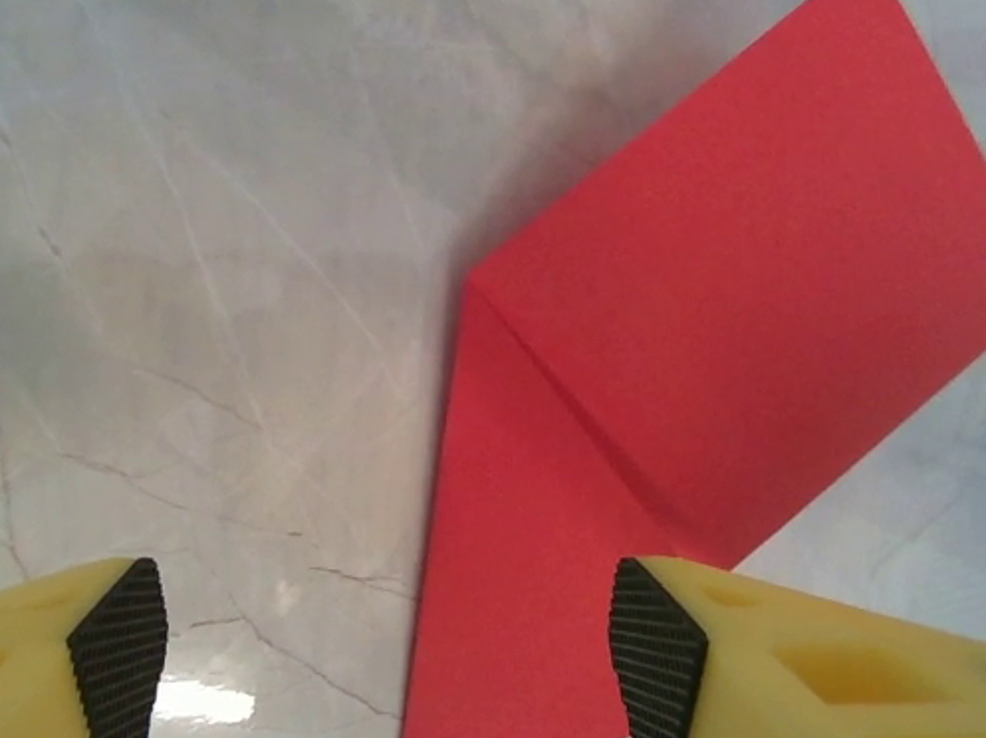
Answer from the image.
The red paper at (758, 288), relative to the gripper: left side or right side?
Right
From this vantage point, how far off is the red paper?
Approx. 6.4 inches
